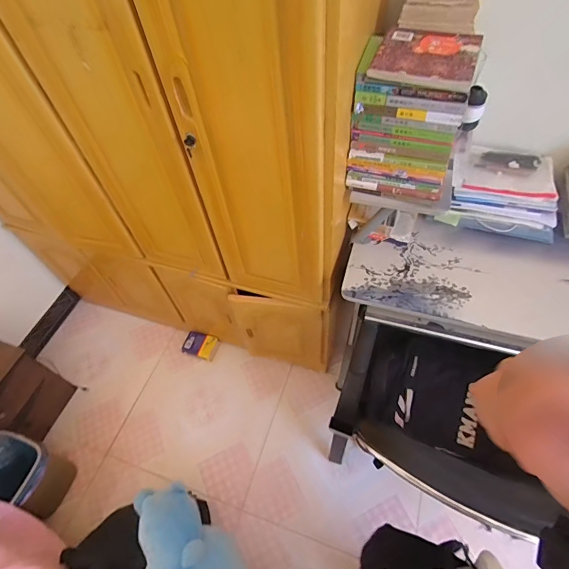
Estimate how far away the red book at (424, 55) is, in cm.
68.1
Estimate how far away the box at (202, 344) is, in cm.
165.4
